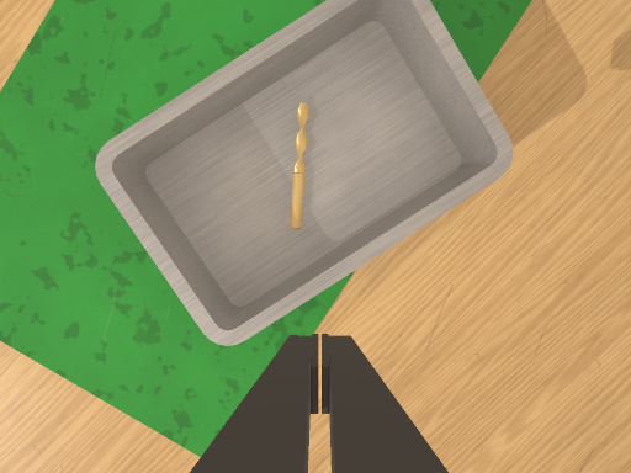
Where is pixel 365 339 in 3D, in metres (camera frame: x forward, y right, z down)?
(0.270, 0.029, 0.059)

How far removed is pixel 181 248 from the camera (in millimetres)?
235

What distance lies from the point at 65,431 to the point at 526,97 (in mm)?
323

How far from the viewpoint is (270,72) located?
22.7 centimetres

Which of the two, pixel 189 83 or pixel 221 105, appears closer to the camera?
pixel 221 105

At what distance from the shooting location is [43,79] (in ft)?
0.815

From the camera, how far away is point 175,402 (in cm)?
26.6

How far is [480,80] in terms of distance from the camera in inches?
10.25

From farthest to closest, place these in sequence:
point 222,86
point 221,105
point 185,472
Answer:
point 185,472 > point 221,105 > point 222,86

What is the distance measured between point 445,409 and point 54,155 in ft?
0.862

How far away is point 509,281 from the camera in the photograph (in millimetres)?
271

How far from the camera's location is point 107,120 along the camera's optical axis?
0.825 feet

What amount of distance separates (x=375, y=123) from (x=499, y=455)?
0.209 meters

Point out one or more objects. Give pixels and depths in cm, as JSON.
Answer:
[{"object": "tray", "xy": [356, 160], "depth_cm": 25.6}]

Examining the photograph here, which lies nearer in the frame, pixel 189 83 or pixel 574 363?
pixel 189 83

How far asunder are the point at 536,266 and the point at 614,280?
48 mm

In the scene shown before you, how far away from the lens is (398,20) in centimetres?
22.9

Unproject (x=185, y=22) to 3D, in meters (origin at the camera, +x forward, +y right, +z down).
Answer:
(0.249, -0.069, -0.114)
